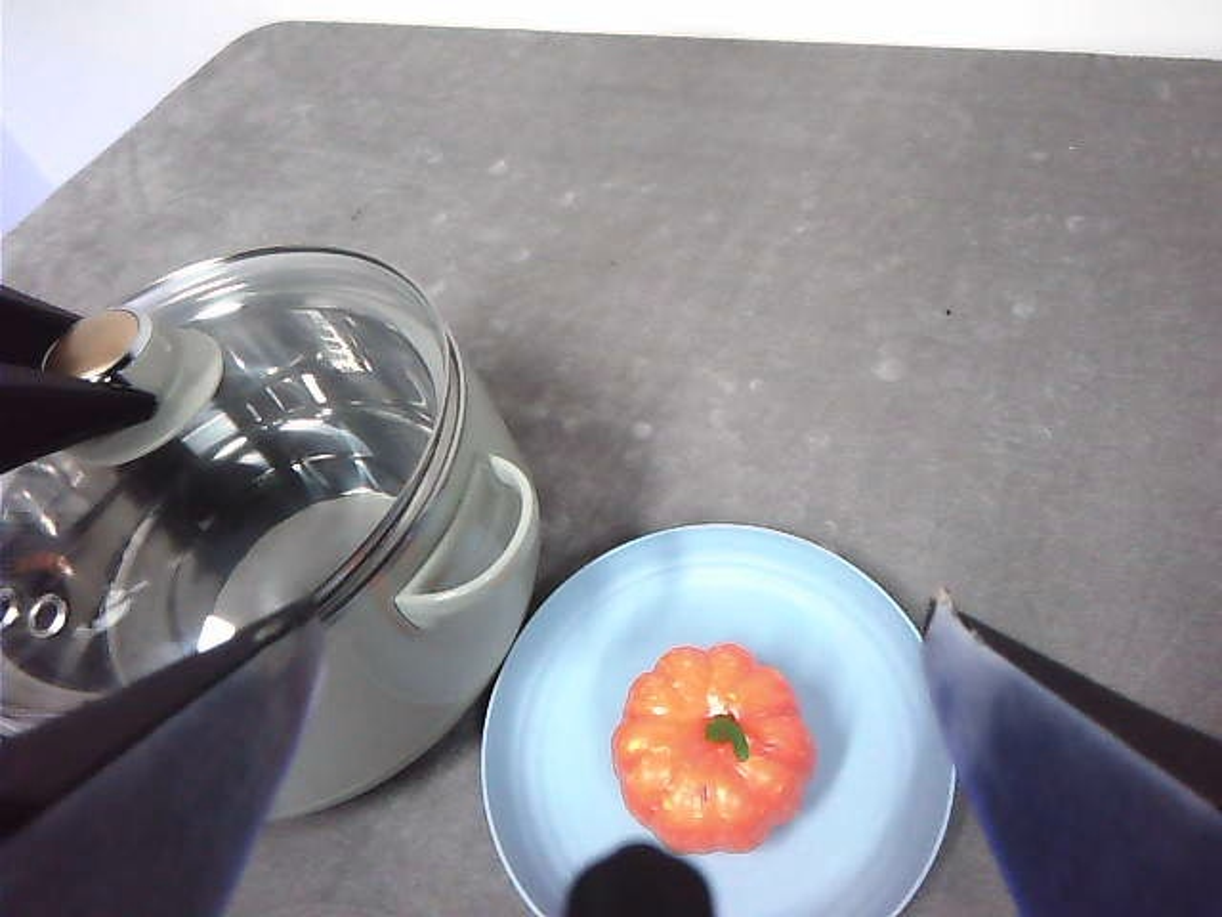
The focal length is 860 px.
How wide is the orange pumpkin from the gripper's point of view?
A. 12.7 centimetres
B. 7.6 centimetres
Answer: B
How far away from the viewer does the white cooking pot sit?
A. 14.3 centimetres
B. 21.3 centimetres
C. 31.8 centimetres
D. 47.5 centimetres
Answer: D
